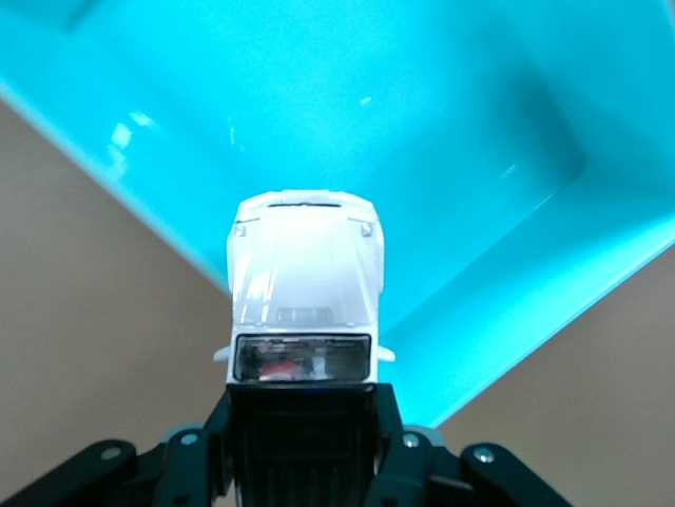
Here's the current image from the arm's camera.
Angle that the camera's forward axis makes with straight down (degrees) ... 21
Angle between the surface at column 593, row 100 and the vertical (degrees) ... 3
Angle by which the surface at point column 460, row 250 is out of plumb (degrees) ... 89
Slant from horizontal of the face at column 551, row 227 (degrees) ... 87
